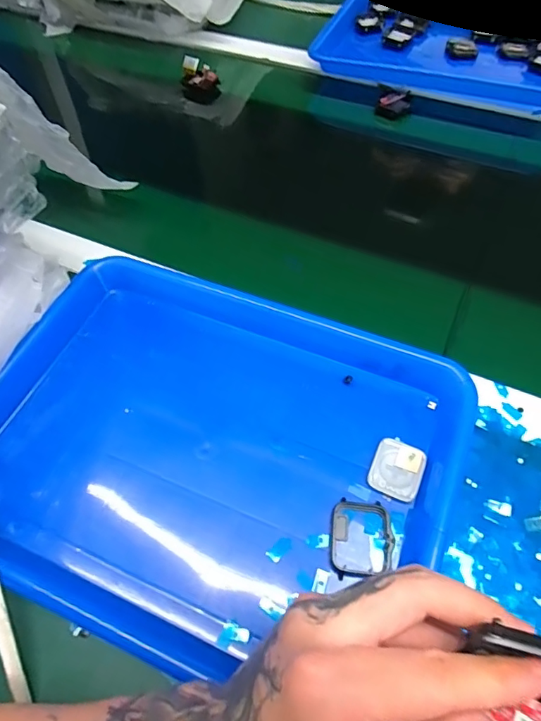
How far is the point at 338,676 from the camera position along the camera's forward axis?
156 millimetres

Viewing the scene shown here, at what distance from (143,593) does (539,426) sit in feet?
0.975

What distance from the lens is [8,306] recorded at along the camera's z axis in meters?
0.344

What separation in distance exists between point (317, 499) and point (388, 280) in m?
0.481

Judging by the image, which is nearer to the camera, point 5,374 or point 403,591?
point 403,591

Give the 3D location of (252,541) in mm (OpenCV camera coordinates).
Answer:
(-12, 117, 303)

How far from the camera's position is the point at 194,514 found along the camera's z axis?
1.030 ft

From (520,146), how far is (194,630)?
2.098 ft

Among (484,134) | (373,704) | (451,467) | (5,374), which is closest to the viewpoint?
(373,704)

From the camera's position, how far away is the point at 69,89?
2.788 feet

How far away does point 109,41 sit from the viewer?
71.1cm

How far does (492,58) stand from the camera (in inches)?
23.52

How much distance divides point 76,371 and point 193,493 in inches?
5.72

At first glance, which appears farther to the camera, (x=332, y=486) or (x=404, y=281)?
(x=404, y=281)

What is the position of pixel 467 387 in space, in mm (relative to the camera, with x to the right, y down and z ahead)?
(139, 19, 331)

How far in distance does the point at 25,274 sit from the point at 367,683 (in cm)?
34.0

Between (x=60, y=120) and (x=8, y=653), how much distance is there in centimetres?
90.9

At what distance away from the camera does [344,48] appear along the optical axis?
2.022 feet

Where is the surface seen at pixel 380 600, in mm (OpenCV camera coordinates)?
(41, 90, 177)

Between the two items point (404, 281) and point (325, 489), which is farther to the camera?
point (404, 281)

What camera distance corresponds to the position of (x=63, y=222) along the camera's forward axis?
56.7 centimetres

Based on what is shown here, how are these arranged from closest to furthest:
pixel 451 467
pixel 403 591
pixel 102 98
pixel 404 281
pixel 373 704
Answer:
pixel 373 704 → pixel 403 591 → pixel 451 467 → pixel 404 281 → pixel 102 98

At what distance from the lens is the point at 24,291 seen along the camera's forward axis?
354mm
